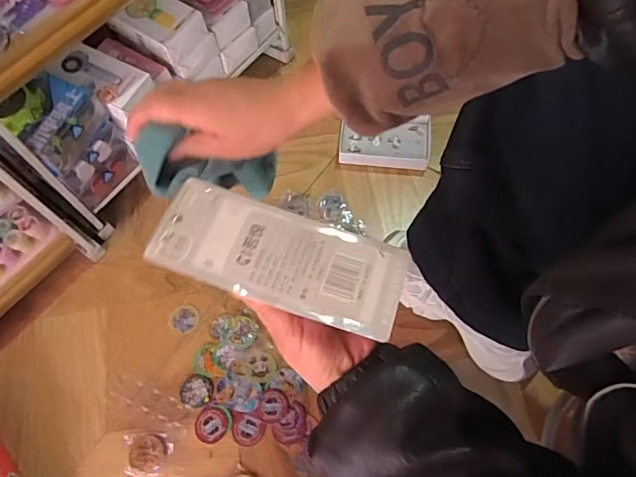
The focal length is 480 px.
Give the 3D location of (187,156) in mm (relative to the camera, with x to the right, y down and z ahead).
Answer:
(-110, -68, 399)

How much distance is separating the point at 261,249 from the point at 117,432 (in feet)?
1.482

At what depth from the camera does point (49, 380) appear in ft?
2.219

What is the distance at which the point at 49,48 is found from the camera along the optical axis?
20.65 inches

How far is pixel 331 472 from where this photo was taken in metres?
0.324

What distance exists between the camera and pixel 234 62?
31.64 inches

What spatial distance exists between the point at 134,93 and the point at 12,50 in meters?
0.160

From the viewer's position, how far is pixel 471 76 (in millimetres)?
308

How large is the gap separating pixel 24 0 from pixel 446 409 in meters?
0.583

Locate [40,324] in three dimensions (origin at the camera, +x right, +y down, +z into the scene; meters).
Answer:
(-0.411, 0.127, 0.702)

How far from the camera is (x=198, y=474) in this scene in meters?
0.624

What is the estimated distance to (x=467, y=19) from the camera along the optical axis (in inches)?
11.06

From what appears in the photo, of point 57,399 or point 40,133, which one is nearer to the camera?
point 40,133

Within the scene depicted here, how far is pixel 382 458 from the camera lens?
0.310m

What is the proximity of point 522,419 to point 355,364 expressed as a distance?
0.400m

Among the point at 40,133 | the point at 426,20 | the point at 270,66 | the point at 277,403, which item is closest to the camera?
the point at 426,20

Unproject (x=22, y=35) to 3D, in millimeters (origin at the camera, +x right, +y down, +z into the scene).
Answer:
(-315, -216, 503)

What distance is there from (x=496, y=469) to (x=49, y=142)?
23.77 inches

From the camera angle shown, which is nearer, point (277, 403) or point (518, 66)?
point (518, 66)

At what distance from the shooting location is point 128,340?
695mm

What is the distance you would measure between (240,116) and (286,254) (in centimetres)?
11.0

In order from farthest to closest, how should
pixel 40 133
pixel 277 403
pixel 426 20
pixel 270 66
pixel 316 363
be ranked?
1. pixel 270 66
2. pixel 277 403
3. pixel 40 133
4. pixel 316 363
5. pixel 426 20

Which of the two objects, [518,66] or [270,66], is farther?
[270,66]
